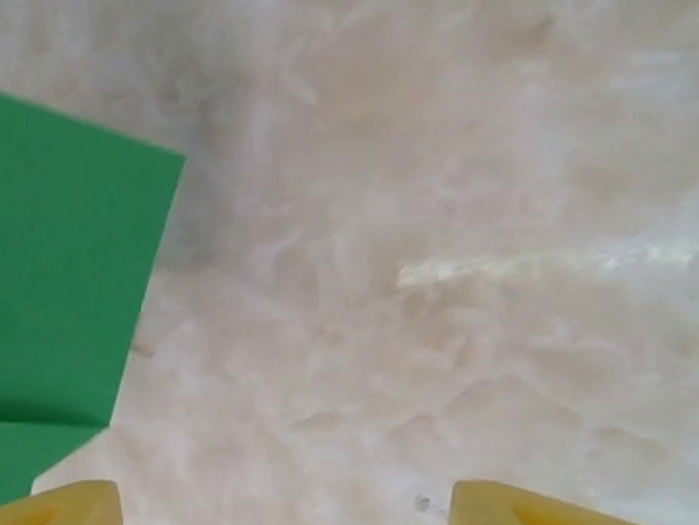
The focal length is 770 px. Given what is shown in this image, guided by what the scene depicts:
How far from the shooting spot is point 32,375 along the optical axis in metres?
0.218

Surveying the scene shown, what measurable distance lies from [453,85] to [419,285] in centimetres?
6.5

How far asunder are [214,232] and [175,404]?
0.078 meters

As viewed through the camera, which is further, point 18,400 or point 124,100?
point 124,100

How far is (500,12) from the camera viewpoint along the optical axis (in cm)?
23.3

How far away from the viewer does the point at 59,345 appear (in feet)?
0.729

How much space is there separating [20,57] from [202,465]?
0.719 feet

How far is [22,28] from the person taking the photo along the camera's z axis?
0.366 m

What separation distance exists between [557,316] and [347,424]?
86 millimetres

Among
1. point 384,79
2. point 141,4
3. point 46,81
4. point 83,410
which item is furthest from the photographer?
point 46,81

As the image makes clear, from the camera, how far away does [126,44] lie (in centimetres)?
32.5

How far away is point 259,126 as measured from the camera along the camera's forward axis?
287mm

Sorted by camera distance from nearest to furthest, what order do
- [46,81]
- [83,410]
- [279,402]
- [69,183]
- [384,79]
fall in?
[69,183] < [83,410] < [384,79] < [279,402] < [46,81]

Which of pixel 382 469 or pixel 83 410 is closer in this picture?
pixel 83 410

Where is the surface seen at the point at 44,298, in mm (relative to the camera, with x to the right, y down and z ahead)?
(-88, 10, 215)

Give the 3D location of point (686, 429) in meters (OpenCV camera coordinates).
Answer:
(0.089, 0.044, 0.215)

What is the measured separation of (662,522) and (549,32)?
5.52 inches

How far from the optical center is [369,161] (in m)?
0.263

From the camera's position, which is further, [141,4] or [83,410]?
[141,4]

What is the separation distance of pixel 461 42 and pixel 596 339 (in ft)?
0.322

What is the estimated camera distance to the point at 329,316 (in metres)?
0.277

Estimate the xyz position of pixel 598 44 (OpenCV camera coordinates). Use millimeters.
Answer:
(69, -61, 218)

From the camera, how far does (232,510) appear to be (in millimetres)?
311
